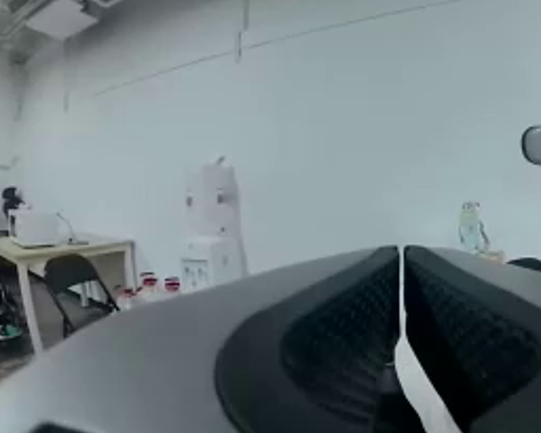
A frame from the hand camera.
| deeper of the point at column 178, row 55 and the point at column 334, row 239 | The point at column 178, row 55 |
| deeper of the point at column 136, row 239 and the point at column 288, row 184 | The point at column 136, row 239 |
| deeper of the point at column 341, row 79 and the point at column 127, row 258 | The point at column 127, row 258 |
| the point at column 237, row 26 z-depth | 221 cm |
